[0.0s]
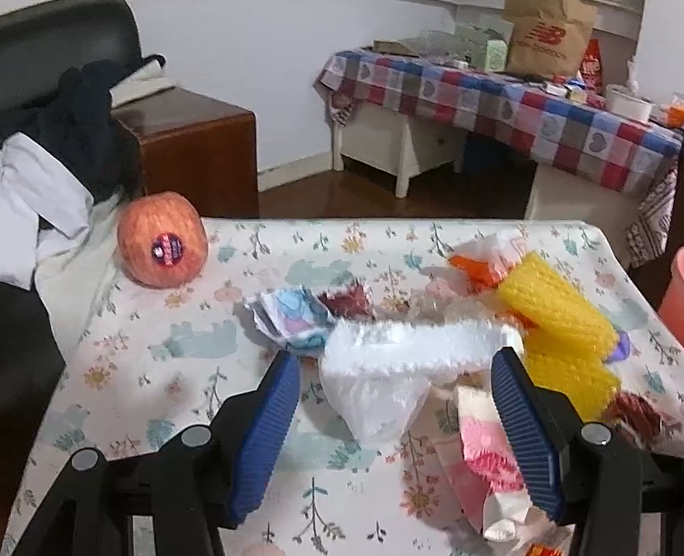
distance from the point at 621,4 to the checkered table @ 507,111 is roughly 919mm
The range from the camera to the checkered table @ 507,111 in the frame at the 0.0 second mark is 1064mm.
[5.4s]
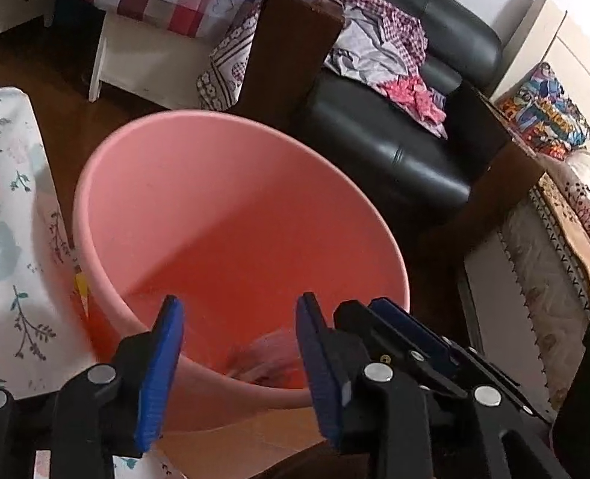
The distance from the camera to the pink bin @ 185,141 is 267mm.
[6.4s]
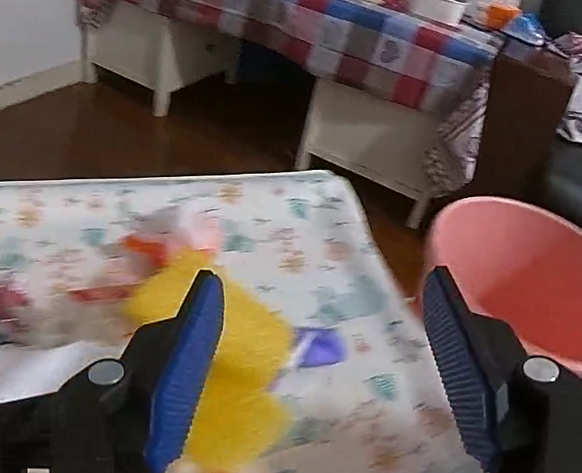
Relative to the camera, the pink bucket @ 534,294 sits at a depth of 482mm.
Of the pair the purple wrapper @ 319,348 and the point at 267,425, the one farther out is the purple wrapper @ 319,348.
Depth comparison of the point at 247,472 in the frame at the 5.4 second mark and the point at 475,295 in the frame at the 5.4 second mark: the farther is the point at 475,295 in the frame at the 5.4 second mark.
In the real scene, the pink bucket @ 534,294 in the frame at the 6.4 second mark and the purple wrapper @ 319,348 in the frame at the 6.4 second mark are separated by 305mm, point to point.
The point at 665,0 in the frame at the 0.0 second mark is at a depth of 882mm.
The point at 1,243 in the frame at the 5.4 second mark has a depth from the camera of 160mm.
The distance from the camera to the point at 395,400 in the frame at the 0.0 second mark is 201mm.
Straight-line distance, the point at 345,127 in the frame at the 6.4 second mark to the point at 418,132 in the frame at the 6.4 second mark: 206mm.
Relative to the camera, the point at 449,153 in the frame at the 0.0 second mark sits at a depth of 1676mm.
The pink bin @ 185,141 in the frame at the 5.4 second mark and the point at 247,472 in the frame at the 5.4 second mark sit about 609mm from each other.
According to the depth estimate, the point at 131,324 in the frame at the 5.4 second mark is 139mm from the camera.
